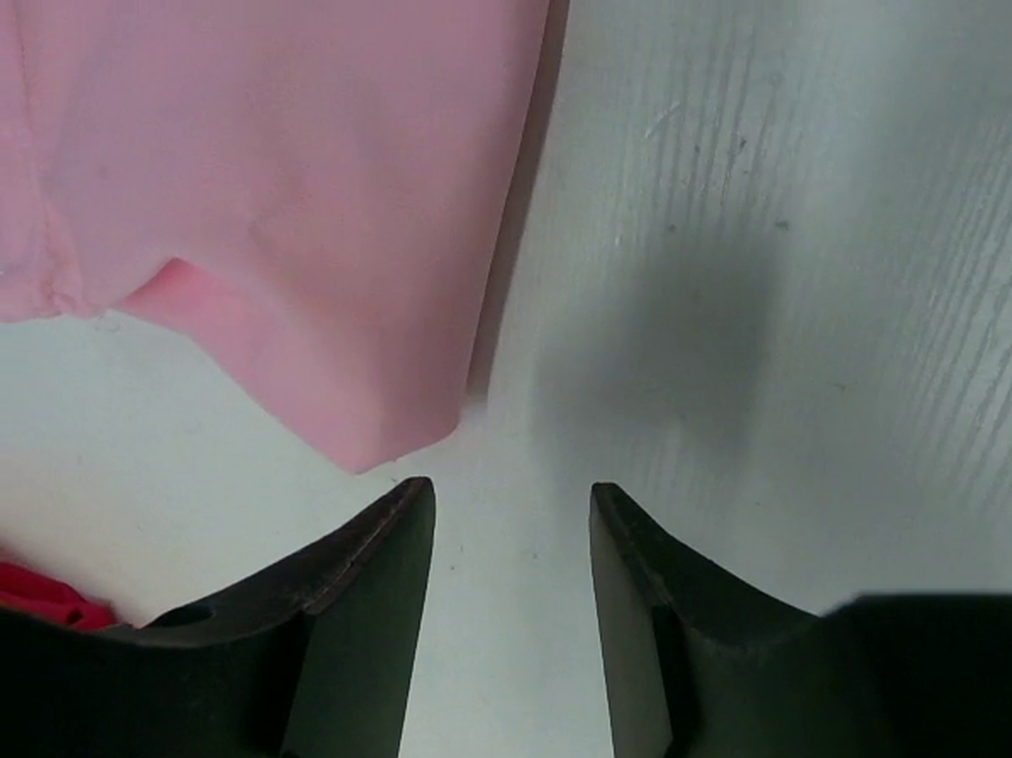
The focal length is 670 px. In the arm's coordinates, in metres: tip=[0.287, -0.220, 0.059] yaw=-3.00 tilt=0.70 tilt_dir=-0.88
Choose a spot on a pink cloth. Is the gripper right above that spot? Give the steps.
Pink cloth: at (268, 178)
Where the gripper would land: (578, 436)
Gap right in the picture: about -0.069 m
Gap up in the picture: about 0.068 m
Picture right, in the arm's axes = (cos(yaw), sin(yaw)) = (cos(-3.00), sin(-3.00)) = (-0.990, -0.141)
Picture up, in the arm's axes = (-sin(yaw), cos(yaw)) = (0.141, -0.990)
Move = gap right * picture right + gap up * picture up = -0.069 * (-0.990, -0.141) + 0.068 * (0.141, -0.990) = (0.078, -0.058) m
Goal = tip + move = (0.287, -0.220) + (0.078, -0.058) = (0.365, -0.278) m
Distance to move = sqrt(0.078^2 + (-0.058)^2) = 0.097 m
Lined up (within 0.02 m)? 0.097 >= 0.02, so no
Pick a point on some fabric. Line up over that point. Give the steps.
Fabric: at (27, 592)
Where the gripper would land: (578, 436)
Gap right in the picture: about -0.286 m
Gap up in the picture: about -0.121 m
Picture right, in the arm's axes = (cos(yaw), sin(yaw)) = (cos(-3.00), sin(-3.00)) = (-0.990, -0.141)
Picture up, in the arm's axes = (-sin(yaw), cos(yaw)) = (0.141, -0.990)
Move = gap right * picture right + gap up * picture up = -0.286 * (-0.990, -0.141) + (-0.121) * (0.141, -0.990) = (0.266, 0.160) m
Goal = tip + move = (0.287, -0.220) + (0.266, 0.160) = (0.553, -0.060) m
Distance to move = sqrt(0.266^2 + 0.160^2) = 0.310 m
Already lined up (within 0.02 m)? 0.310 >= 0.02, so no
